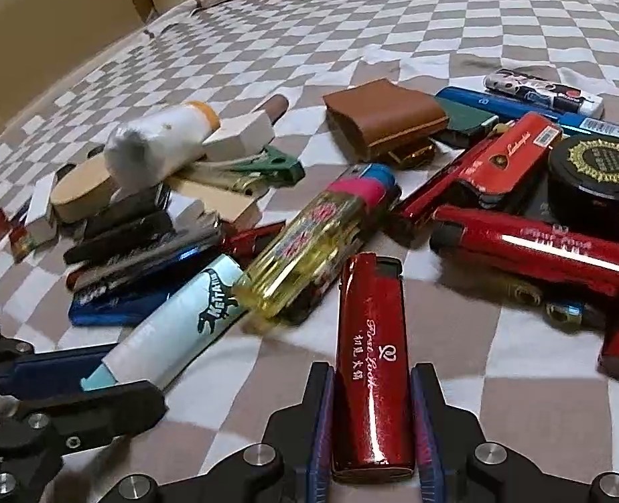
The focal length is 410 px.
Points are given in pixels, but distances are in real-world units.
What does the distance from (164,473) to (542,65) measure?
30.6cm

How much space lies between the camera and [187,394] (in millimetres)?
136

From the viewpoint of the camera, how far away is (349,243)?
6.24 inches

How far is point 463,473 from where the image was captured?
2.76 inches

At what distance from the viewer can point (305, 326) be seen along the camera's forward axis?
0.145m

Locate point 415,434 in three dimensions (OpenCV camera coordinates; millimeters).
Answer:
(25, 46, 93)

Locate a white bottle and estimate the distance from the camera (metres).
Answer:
[161, 145], 0.212 metres

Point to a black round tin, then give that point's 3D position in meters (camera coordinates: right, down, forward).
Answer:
[606,182], at (0.101, -0.026, 0.115)

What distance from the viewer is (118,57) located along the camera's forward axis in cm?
67.6

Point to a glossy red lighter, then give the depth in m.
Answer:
(370, 360), 0.115 m

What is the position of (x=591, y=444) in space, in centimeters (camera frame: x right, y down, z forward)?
(7.3, 5.1, 8.1)

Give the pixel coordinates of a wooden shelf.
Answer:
(33, 25)

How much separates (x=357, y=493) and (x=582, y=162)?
13.6 cm

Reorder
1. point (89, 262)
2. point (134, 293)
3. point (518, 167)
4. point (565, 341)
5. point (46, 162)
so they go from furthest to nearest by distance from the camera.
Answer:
point (46, 162) > point (89, 262) > point (134, 293) > point (518, 167) > point (565, 341)

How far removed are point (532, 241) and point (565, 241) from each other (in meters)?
0.011

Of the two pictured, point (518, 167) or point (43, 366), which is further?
point (518, 167)

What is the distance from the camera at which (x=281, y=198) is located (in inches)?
8.29

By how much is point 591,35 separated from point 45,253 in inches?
18.85

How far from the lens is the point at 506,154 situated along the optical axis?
155mm

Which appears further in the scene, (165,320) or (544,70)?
(544,70)

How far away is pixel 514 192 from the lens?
14.4 cm
